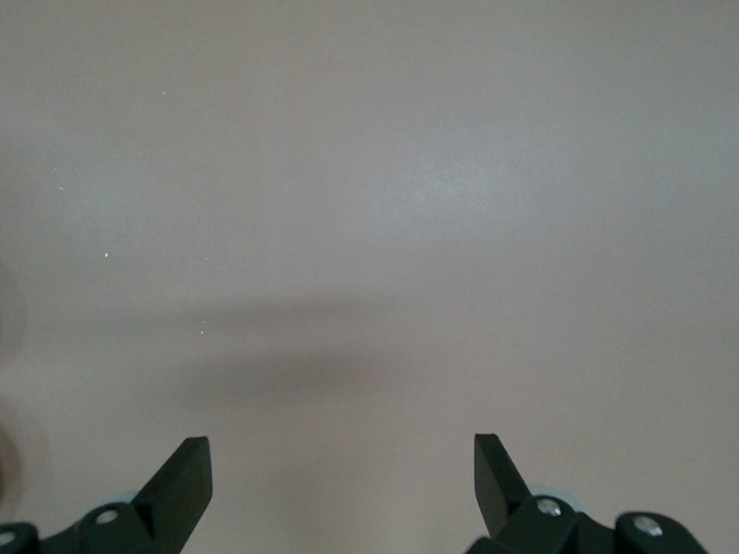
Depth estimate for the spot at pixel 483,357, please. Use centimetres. 58.0
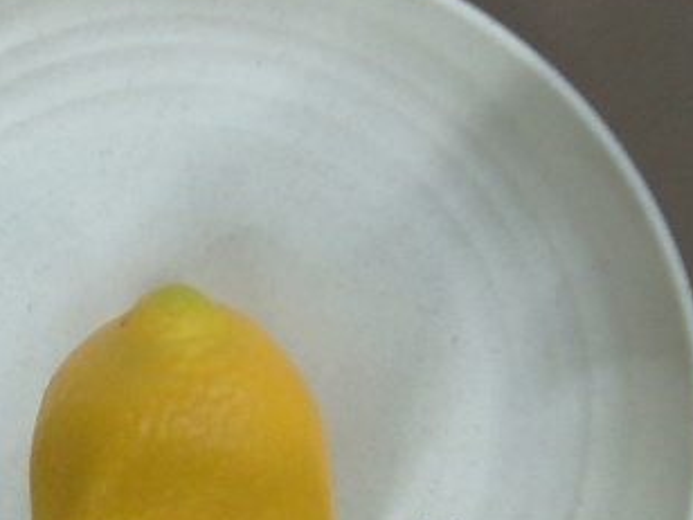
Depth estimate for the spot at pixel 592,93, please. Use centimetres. 20.7
